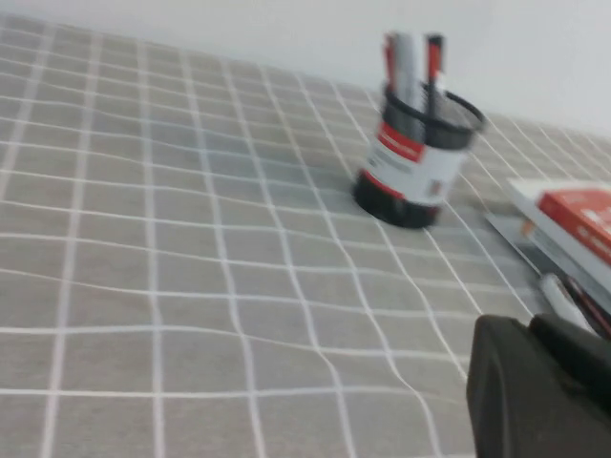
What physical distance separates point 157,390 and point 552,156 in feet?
2.04

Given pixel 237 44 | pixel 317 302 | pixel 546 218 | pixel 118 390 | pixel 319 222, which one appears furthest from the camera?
pixel 237 44

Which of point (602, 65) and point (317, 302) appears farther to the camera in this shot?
point (602, 65)

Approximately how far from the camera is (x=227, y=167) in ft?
1.62

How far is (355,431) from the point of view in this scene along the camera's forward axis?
305 millimetres

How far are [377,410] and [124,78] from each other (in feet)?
1.40

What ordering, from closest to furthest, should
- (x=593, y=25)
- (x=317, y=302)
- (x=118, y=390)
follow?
1. (x=118, y=390)
2. (x=317, y=302)
3. (x=593, y=25)

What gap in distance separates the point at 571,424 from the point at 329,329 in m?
0.29

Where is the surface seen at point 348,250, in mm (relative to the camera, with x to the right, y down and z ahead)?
(38, 11, 443)

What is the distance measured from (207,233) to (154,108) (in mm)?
195

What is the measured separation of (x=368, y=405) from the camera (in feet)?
1.06

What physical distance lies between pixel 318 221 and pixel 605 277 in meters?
0.23

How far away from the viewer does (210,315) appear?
34.6cm

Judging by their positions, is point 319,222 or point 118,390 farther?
point 319,222

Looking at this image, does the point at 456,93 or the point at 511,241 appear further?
the point at 456,93

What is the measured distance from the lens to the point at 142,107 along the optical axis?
542mm

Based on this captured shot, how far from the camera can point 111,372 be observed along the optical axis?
0.29 meters

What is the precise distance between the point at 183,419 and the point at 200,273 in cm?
11.2

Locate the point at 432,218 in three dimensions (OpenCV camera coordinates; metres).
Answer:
(0.117, -0.016, 0.508)

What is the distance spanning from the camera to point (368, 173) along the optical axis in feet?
1.65

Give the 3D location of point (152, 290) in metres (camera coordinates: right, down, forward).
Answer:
(-0.089, 0.033, 0.349)

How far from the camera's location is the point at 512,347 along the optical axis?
0.318 ft

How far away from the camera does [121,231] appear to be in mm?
387
